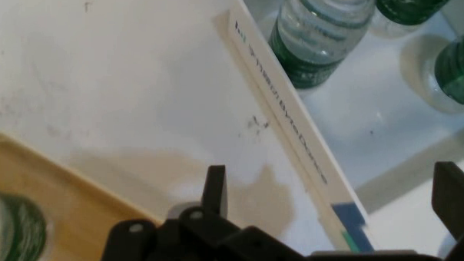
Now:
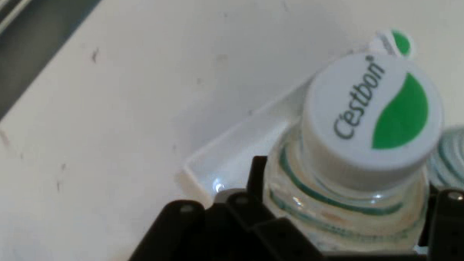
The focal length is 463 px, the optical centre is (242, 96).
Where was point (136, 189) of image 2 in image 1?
[170, 26]
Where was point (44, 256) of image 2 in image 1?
[66, 74]
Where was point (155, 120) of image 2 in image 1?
out of view
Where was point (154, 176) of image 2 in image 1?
[190, 15]
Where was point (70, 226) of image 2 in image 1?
[96, 50]
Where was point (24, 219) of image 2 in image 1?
[47, 34]
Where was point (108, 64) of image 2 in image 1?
out of view
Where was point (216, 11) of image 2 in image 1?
out of view
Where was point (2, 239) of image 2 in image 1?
[21, 50]
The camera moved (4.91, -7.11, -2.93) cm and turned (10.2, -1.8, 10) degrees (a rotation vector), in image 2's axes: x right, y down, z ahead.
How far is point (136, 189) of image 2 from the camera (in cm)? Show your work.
Match in image 1: (170, 26)
Lens distortion: small
Without the rotation = (170, 26) rotated by (-10.2, 1.8, -10) degrees = (182, 121)
Parallax in y = 121 − 189 = -68 px
Pixels from centre = 121 − 96 = 25 px
Depth = (focal length × move down − pixels from centre × move ahead) / parallax = (463 × (-7.11) − 25 × (-2.93)) / (-68) = (-3291.93 − (-73.25)) / (-68) = -3218.68 / (-68) = 47.3 cm
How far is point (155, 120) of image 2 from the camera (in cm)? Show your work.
Match in image 1: out of view, so can't triangulate
Depth by eye ≈ 50.1 cm
